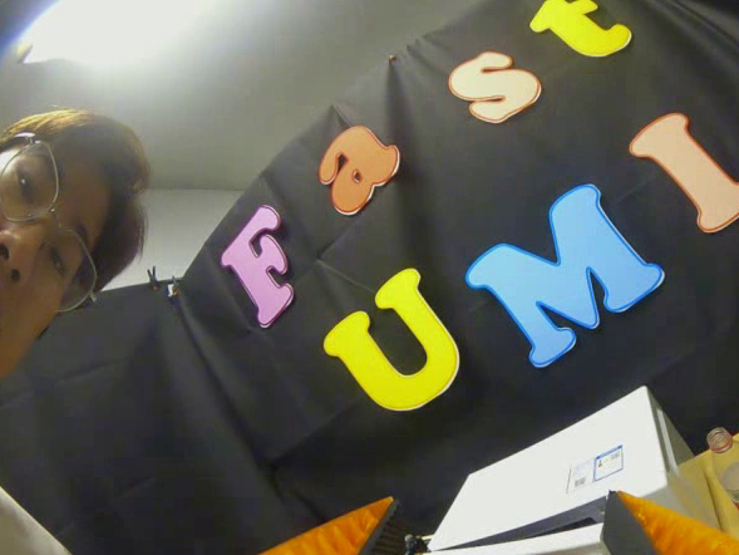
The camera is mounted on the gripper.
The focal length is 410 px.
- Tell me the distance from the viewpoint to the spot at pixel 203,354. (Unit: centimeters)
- The spot at pixel 203,354 sits about 129.8 cm away.
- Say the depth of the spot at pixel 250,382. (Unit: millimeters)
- Roughly 1173 mm.
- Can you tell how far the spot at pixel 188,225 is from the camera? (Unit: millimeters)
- Estimated at 2263 mm.
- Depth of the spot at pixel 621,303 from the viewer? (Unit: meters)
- 0.653 m or so.
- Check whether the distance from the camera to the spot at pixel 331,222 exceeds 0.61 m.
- yep
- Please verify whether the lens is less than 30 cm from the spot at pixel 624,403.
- nope
